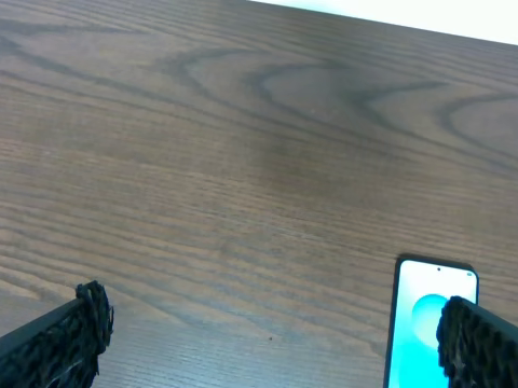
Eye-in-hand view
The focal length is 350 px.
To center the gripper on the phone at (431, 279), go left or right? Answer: right
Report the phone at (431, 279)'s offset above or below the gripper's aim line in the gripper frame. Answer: down: 0.140 m
